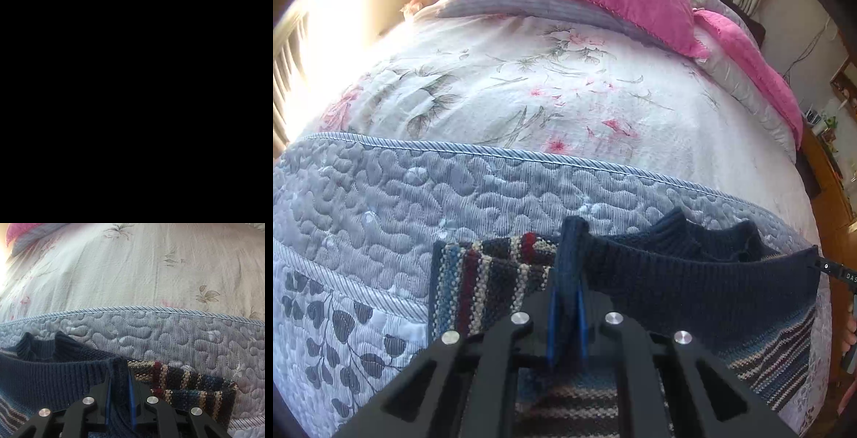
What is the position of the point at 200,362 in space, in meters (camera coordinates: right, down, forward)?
(0.089, 0.041, 0.168)

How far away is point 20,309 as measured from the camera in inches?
11.65

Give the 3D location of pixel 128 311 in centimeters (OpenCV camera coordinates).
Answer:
(-0.6, -2.9, 21.5)

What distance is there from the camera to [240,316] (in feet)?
0.607

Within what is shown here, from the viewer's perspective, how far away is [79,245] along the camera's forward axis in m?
0.310

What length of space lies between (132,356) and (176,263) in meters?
0.194

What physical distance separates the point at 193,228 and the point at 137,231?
0.150 meters

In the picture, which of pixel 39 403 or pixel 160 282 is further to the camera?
pixel 160 282

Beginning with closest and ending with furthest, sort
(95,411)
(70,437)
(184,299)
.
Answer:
1. (70,437)
2. (95,411)
3. (184,299)

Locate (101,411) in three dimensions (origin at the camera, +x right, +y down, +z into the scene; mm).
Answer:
(-15, 43, 65)

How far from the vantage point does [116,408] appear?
4.66 inches

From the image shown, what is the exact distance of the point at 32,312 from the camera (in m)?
0.279

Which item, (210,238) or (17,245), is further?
(17,245)

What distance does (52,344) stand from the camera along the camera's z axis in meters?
0.228

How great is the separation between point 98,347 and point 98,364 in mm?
76

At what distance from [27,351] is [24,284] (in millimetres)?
239

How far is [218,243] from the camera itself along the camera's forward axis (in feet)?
0.850

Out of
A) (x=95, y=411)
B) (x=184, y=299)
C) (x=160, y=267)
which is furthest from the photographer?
(x=160, y=267)

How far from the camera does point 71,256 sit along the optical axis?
0.297m

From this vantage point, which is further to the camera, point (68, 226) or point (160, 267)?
point (68, 226)

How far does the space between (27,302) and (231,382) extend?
446 mm

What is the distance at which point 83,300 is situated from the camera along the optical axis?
0.816 ft

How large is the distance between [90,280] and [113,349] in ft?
0.495
